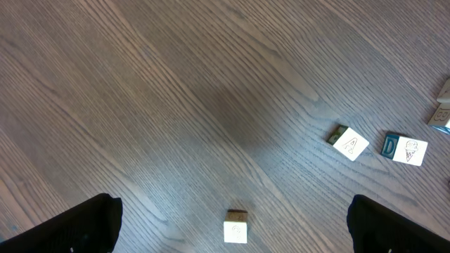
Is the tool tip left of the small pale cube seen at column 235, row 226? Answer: Yep.
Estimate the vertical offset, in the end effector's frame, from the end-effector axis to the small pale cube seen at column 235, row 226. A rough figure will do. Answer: Down: 18 cm.
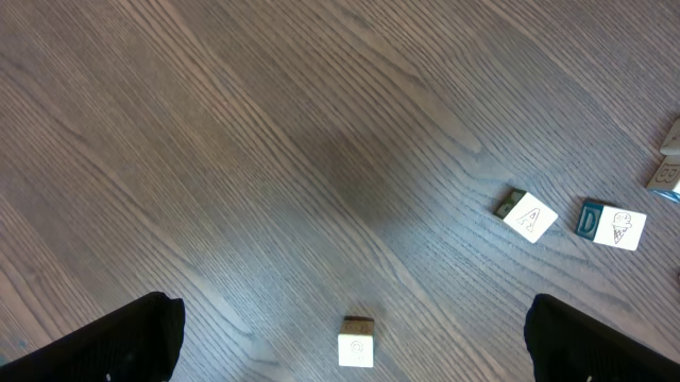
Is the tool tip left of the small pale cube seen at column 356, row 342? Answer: Yep.
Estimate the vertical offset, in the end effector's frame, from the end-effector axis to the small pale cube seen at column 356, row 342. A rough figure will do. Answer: Down: 18 cm.
